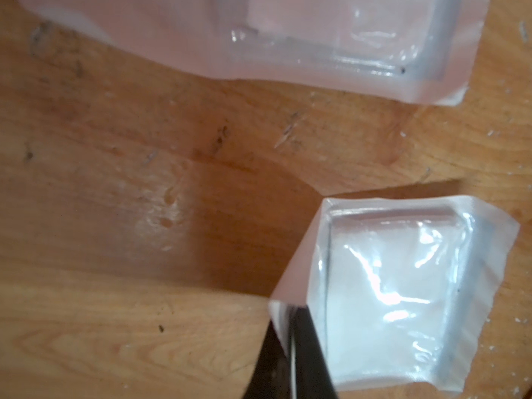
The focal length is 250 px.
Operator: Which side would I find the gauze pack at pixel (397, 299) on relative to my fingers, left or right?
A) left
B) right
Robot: B
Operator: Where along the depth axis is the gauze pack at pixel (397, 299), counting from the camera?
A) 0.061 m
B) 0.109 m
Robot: B
